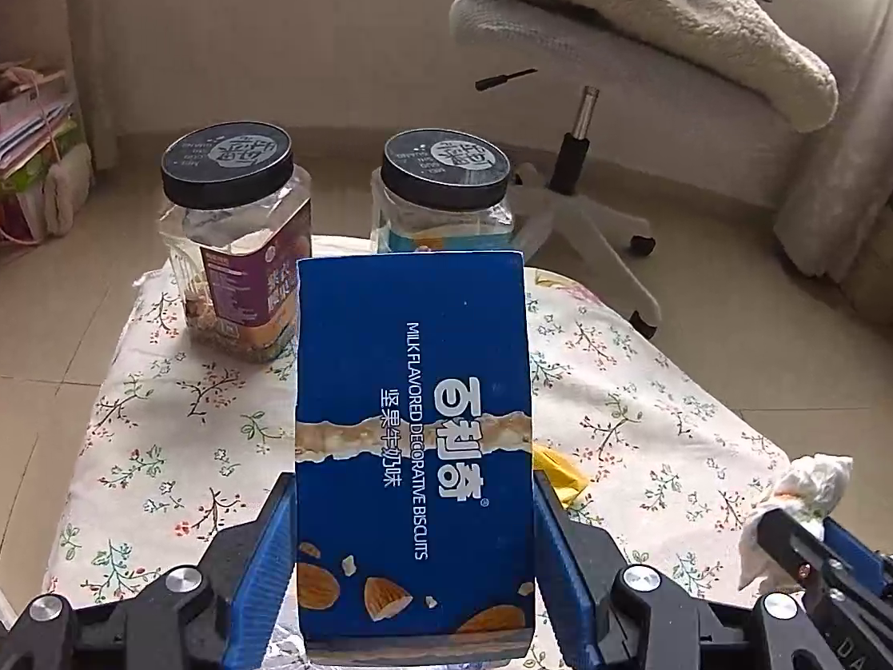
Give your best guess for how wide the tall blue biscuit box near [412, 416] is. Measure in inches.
2.0
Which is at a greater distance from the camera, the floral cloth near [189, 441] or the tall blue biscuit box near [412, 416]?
floral cloth
